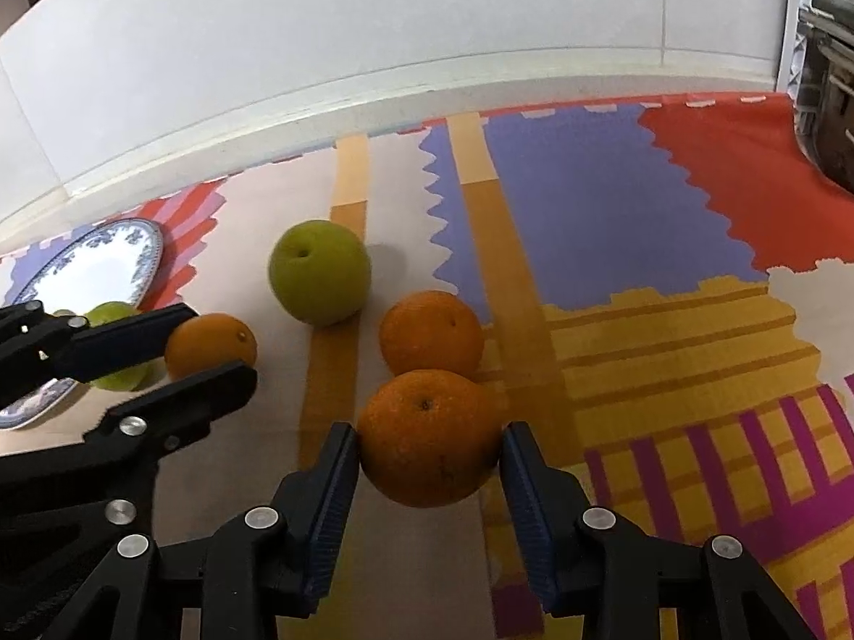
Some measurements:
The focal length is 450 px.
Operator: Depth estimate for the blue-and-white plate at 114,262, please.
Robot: 30.1 cm.
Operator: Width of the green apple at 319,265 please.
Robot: 4.6 cm.
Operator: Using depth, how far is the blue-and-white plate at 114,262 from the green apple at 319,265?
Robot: 24.1 cm.
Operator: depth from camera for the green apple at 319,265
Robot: 18.9 cm.
